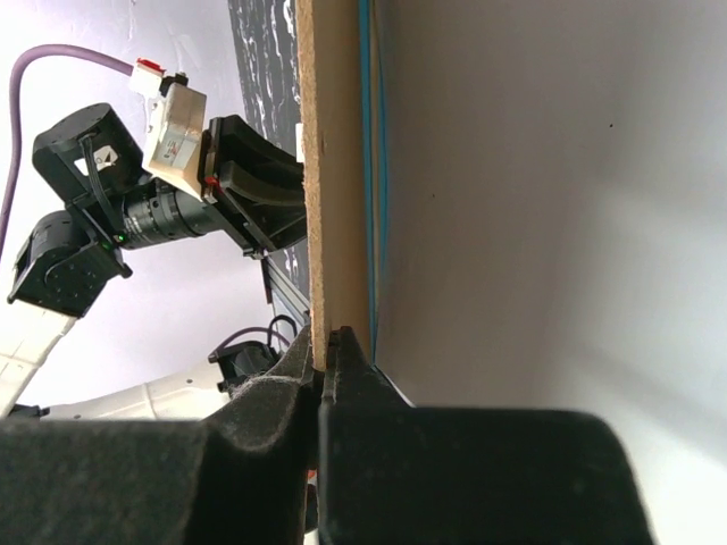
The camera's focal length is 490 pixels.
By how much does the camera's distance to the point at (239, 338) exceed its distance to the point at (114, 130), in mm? 559 millimeters
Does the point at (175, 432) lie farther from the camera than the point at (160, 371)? no
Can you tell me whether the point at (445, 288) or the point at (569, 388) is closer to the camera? the point at (569, 388)
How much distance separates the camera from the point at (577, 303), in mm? 248 millimeters
